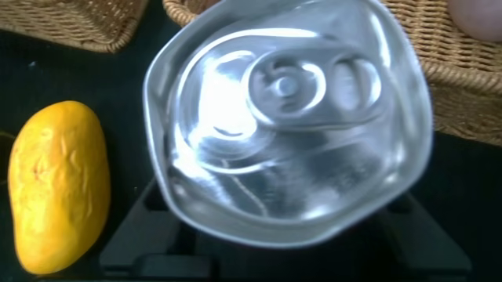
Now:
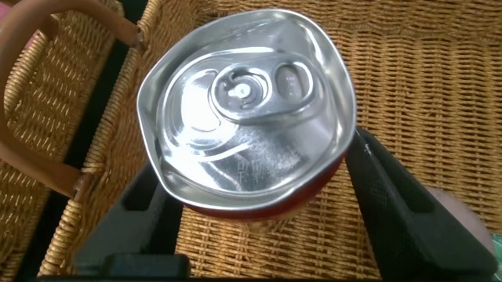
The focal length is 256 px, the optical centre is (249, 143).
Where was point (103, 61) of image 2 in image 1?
out of view
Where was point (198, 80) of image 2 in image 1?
moved
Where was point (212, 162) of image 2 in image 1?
moved
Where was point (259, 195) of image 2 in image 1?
moved
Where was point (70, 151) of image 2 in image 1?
out of view
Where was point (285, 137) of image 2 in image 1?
moved
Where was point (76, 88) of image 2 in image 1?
out of view
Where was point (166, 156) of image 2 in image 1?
moved
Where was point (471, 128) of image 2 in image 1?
out of view
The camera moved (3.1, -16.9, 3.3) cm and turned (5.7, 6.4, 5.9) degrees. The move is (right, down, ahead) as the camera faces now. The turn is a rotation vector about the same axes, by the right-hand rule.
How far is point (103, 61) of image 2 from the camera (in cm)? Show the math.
Same point in image 1: out of view, so can't triangulate
Estimated depth ~ 25.8 cm
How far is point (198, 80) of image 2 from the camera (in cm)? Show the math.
Same point in image 1: it moved, so can't triangulate
Estimated depth ~ 8.9 cm
